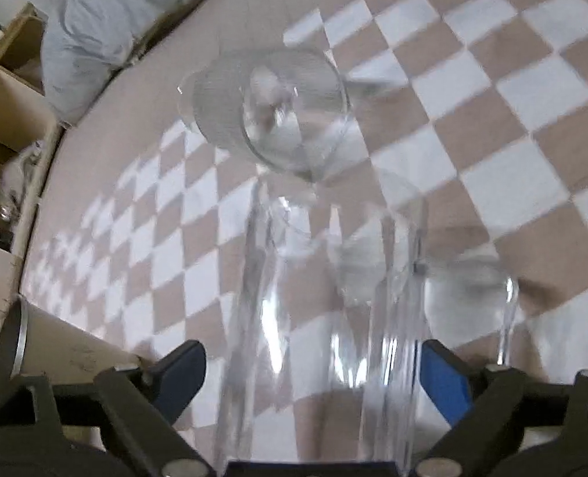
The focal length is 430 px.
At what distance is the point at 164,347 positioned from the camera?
0.29m

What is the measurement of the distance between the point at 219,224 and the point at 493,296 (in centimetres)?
19.4

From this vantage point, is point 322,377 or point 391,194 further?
point 391,194

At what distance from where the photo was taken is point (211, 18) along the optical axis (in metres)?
0.73

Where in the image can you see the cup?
(324,302)

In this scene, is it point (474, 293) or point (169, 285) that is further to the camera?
point (169, 285)

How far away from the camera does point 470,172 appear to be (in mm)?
190

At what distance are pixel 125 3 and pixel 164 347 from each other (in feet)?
2.65

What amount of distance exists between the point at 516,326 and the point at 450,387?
0.07 metres

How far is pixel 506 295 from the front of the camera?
0.16 m

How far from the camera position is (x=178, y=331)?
0.29m

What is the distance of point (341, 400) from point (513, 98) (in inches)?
6.44

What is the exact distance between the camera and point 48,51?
0.88 metres

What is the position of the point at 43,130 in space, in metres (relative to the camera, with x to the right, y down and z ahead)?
(-0.737, -0.314, 1.092)

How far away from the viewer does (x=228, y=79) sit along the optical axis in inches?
9.72

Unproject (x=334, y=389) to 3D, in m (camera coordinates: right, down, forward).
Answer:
(0.017, 0.063, 0.171)

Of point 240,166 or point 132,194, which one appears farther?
point 132,194

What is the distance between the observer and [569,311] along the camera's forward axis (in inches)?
5.48
